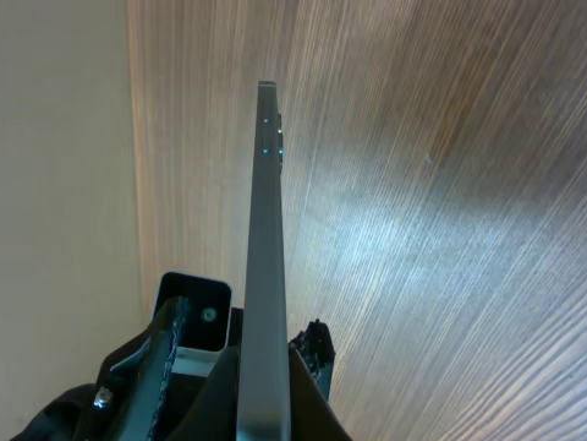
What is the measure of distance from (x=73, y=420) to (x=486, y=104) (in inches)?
13.26

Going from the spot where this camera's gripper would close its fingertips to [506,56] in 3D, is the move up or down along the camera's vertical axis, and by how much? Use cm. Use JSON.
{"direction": "up", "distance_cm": 14.1}

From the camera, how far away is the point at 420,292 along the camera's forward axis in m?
0.377

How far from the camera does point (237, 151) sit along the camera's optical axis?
440 millimetres

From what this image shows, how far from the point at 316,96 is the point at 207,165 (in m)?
0.181

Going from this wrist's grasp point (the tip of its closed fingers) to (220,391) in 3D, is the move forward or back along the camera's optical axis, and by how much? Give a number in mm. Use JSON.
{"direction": "back", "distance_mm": 26}

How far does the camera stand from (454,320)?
0.369 m

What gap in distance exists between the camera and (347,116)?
348 millimetres

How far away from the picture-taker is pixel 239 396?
0.224 feet

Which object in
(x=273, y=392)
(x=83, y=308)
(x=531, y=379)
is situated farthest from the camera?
(x=83, y=308)

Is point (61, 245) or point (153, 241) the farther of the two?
point (153, 241)

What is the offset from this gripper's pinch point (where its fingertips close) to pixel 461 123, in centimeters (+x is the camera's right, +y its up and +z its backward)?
(13.0, 10.6, -20.4)

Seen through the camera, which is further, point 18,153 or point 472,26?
point 18,153

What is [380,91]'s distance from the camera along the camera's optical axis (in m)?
0.323

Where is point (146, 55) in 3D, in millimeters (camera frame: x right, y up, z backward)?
(-179, 200, -466)

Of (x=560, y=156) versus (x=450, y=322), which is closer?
(x=560, y=156)

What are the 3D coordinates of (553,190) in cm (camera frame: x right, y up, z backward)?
(17.7, 2.1, -28.4)

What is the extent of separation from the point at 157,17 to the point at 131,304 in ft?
1.639

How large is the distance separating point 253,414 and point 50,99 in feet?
1.559

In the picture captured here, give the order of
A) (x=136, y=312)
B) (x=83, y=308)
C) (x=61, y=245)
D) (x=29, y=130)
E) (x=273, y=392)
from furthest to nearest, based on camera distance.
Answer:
(x=136, y=312)
(x=83, y=308)
(x=61, y=245)
(x=29, y=130)
(x=273, y=392)

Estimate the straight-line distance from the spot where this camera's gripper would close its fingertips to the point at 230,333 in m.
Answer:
0.133

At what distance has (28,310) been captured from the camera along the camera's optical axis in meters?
0.524

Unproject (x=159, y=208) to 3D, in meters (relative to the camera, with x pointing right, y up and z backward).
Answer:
(-0.201, 0.018, -0.581)

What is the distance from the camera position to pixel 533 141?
0.279 meters

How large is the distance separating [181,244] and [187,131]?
0.608ft

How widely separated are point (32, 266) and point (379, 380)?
0.461m

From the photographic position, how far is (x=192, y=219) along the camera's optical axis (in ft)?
1.785
